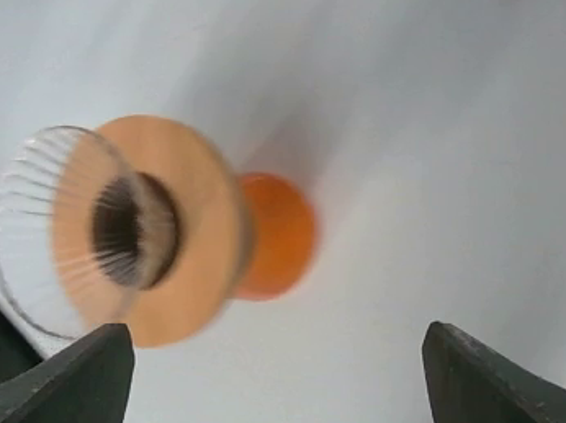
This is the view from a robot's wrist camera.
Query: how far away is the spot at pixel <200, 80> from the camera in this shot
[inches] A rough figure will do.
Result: about 19 in
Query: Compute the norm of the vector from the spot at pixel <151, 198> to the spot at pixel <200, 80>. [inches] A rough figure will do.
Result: about 7 in
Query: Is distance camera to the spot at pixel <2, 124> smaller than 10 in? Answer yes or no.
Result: no
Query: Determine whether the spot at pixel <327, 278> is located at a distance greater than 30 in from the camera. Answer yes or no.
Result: no
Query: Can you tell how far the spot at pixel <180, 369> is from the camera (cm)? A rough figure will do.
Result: about 49 cm
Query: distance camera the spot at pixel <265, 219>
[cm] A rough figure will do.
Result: about 39 cm
